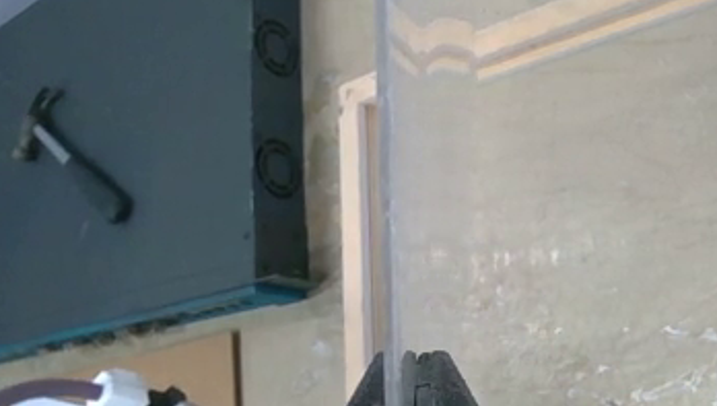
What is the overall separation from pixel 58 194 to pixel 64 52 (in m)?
0.115

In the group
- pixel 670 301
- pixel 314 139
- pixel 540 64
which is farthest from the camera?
pixel 314 139

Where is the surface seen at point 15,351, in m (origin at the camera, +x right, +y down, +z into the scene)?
(-0.269, 0.118, 0.715)

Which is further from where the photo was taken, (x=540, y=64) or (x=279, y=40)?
(x=279, y=40)

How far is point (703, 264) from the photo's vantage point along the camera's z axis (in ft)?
1.262

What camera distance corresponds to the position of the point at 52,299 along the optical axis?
2.201 ft

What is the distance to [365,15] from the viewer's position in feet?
1.852

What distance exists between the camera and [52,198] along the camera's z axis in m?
0.696

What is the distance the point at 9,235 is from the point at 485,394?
1.480 ft

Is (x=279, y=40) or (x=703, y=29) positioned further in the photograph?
(x=279, y=40)

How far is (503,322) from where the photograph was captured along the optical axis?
1.475ft

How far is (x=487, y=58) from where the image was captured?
487mm

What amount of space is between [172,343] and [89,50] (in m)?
0.232

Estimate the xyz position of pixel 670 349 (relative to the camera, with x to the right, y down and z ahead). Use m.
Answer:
(0.140, 0.065, 0.387)

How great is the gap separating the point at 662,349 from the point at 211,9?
0.365 meters

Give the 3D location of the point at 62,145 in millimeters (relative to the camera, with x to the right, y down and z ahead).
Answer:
(-219, -42, 688)

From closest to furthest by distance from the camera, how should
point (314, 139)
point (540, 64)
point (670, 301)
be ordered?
point (670, 301) < point (540, 64) < point (314, 139)

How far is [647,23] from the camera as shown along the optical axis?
42.7cm

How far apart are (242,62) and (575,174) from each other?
23.2 cm

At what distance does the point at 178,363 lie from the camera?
0.622 m

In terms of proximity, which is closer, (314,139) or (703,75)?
(703,75)

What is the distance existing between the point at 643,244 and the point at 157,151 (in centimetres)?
33.9

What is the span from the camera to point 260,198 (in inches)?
21.28
